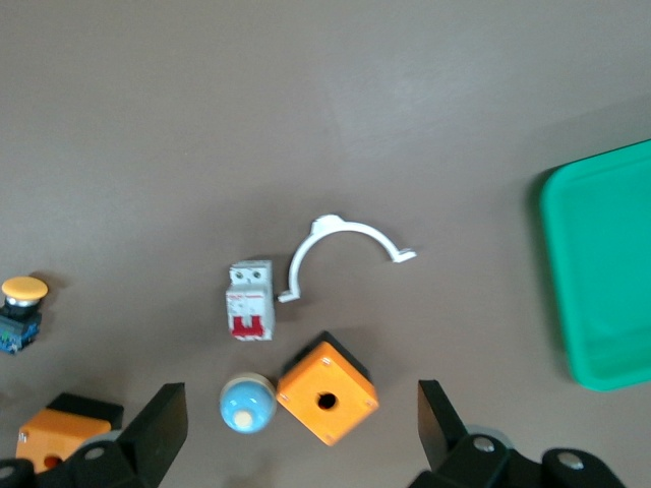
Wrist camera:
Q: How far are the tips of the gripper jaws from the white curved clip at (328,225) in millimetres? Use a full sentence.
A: The distance from the fingertips to the white curved clip at (328,225) is 262 mm.
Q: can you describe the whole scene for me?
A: a few small electrical-looking parts are spread over a plain grey surface, including a white breaker with red switches, a curved white piece, a blue domed part, a yellow-capped button and two orange and black boxes. a green tray sits at the right edge, partly out of view. two black gripper fingers reach in from the bottom.
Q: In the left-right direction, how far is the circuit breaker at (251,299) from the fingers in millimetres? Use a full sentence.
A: The lateral move that lines the hand up with the circuit breaker at (251,299) is 60 mm left.
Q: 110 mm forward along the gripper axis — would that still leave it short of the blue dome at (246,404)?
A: yep
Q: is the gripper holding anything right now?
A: no, the black gripper fingers are open with nothing held between them.
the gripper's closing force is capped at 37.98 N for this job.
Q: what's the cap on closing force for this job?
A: the closing force is capped at 37.98 N.
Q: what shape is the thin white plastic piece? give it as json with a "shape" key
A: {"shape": "arc"}
